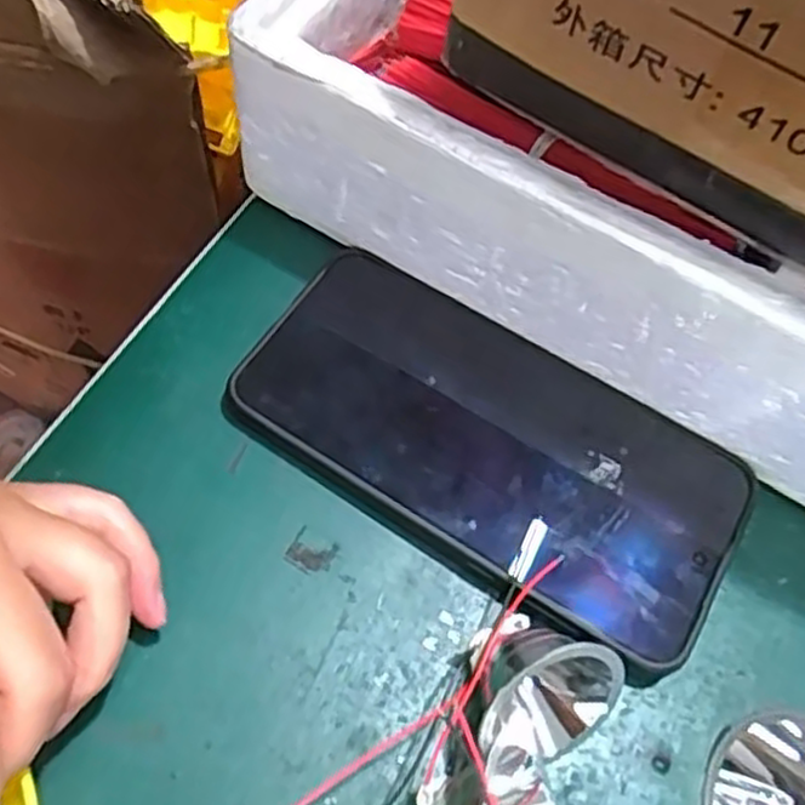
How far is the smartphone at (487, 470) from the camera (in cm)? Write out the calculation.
Edges: (283, 315), (715, 596)
True size across the line of sight ≈ 17.4 cm
Apparent size = √((715 - 283)² + (596 - 315)²) = 515 px
Focal length ≈ 850 px
Distance = focal length · true size / apparent size = 850 · 17.4 / 515 = 28.7 cm
